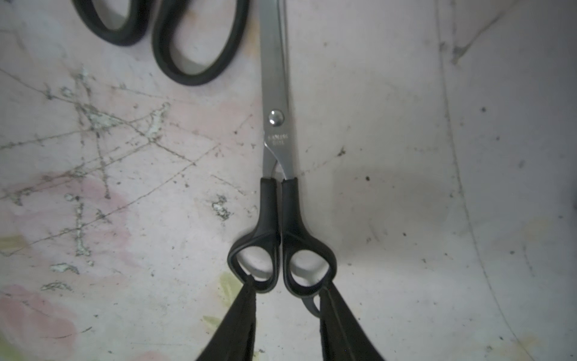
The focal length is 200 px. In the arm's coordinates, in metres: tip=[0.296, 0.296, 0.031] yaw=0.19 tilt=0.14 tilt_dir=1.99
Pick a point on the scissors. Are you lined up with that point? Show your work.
Scissors: at (123, 36)
Going straight down, the gripper lands at: (287, 271)
Error right in the image ≈ -0.061 m
Error up in the image ≈ 0.099 m
Image right, in the arm's axes = (cos(yaw), sin(yaw)) = (cos(0.19), sin(0.19)) = (0.982, 0.189)
Image up, in the arm's axes = (-sin(yaw), cos(yaw)) = (-0.189, 0.982)
Move = error right × image right + error up × image up = -0.061 × (0.982, 0.189) + 0.099 × (-0.189, 0.982) = (-0.079, 0.086) m
New position = tip + move = (0.296, 0.296) + (-0.079, 0.086) = (0.217, 0.382) m
Distance to move = √((-0.079)² + 0.086²) = 0.117 m
Lined up (within 0.02 m)? 0.117 ≥ 0.02, so no
